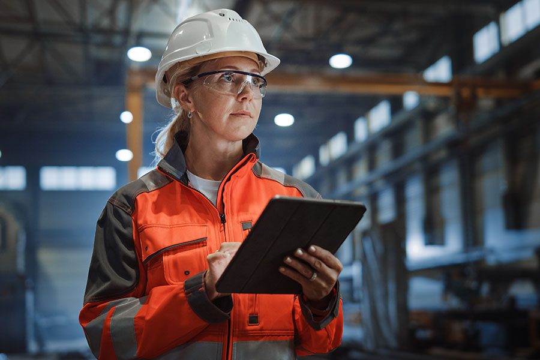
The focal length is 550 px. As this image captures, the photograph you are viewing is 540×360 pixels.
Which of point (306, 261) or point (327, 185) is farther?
point (327, 185)

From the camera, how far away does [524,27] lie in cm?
1138

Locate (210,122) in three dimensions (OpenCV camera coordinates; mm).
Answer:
(-182, -178, 1686)

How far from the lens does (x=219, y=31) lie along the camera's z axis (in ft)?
5.70

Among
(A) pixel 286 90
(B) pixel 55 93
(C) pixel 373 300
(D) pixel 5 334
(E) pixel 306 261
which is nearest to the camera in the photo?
(E) pixel 306 261

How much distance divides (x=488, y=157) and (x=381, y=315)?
7116mm

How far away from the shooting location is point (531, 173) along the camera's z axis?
11.3m

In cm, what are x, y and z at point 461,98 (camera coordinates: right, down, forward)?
(342, -146, 983)

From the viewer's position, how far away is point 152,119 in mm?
15688

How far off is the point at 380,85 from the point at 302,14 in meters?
5.31

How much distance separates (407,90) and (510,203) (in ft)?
13.2

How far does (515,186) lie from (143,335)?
1168cm

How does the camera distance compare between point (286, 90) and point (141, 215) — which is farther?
point (286, 90)

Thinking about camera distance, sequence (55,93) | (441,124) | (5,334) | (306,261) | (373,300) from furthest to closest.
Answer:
(55,93), (441,124), (5,334), (373,300), (306,261)

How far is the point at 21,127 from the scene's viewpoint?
1788 cm

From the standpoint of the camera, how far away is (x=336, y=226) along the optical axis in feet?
4.46

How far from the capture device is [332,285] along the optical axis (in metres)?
1.42

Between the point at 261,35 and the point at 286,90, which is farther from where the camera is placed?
the point at 261,35

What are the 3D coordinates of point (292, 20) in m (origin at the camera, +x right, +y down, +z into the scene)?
(0.57, -4.05, 13.88)

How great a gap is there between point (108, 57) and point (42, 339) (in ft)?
26.1

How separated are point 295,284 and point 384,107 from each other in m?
16.0

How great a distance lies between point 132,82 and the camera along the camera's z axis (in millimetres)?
7832

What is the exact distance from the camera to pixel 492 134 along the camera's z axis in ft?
40.6
